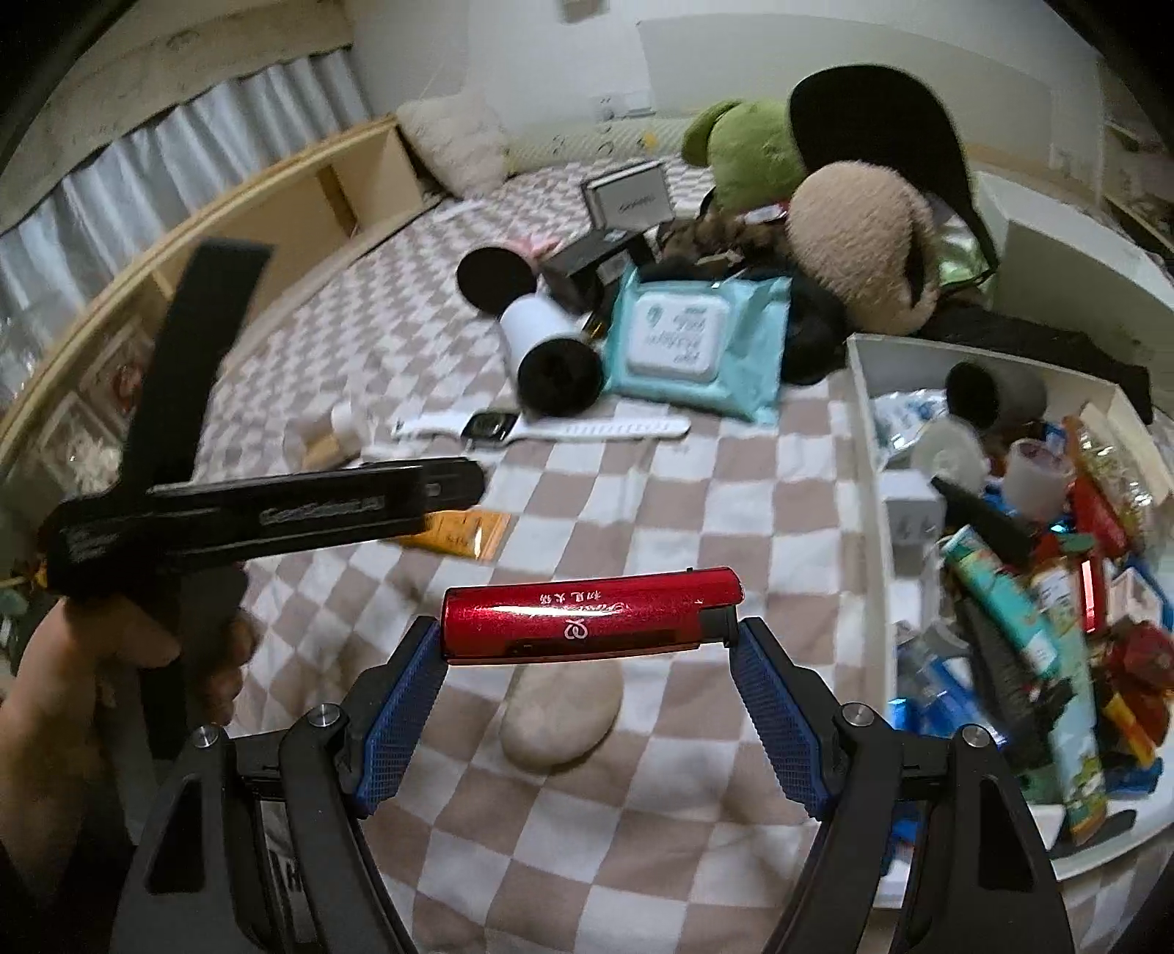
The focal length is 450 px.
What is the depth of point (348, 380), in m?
0.477
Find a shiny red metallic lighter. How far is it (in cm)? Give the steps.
Pixel: (587, 613)
Opposite edges: (589, 579), (595, 658)
Size in pixels = sqrt((595 - 589)**2 + (658 - 579)**2) = 79 px
Real size ~ 2.1 cm
Distance = focal length * real size / size in pixels = 450 * 2.1 / 79 = 12.0 cm
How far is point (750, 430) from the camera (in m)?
0.283
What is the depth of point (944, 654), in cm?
14.7
